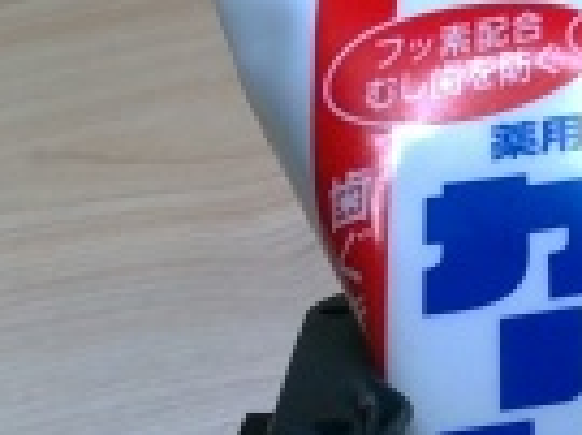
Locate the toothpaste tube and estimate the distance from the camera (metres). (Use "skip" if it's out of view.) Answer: x=536, y=312, 0.079 metres
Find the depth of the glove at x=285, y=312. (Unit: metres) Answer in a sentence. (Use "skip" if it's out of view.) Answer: skip
